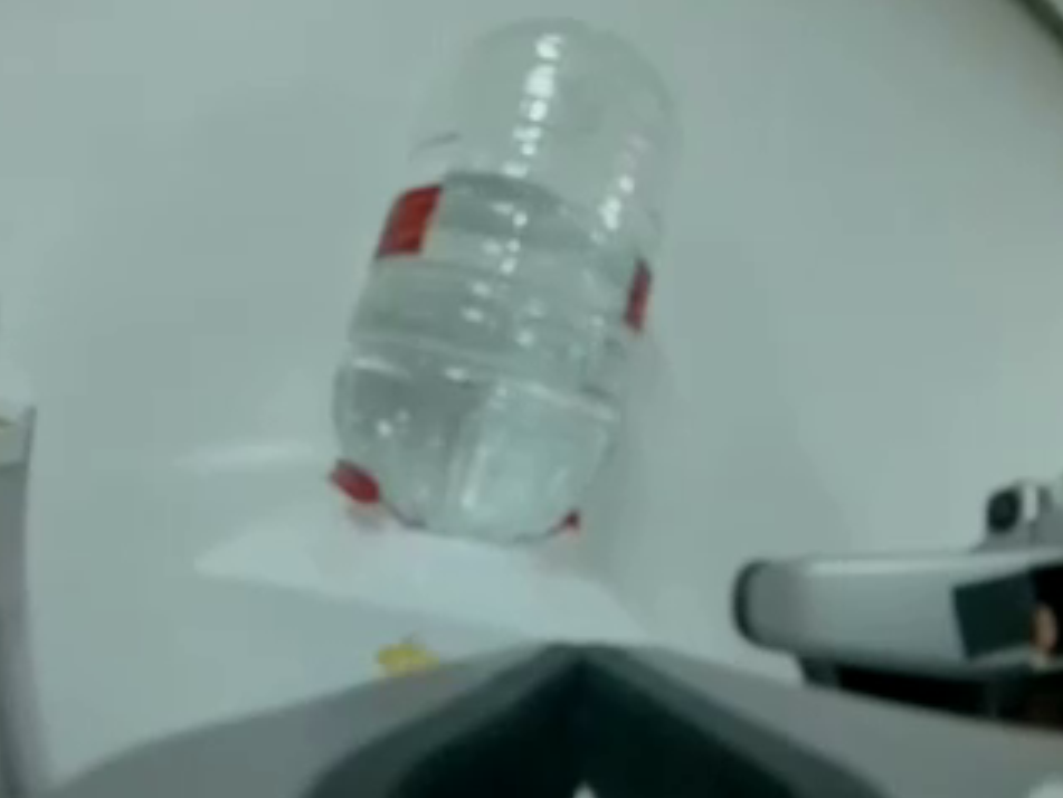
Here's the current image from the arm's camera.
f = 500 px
What's the distance from my viewpoint to the bottle near column 501, row 310?
about 34.3 cm
Could you tell me whether the bottle near column 501, row 310 would fit into a gap 16 cm wide?
no
